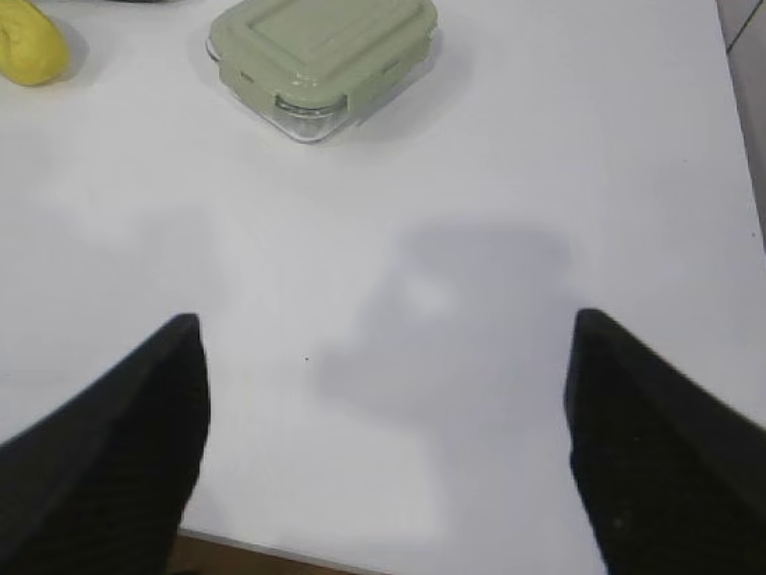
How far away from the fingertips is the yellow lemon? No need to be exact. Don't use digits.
Forty centimetres.
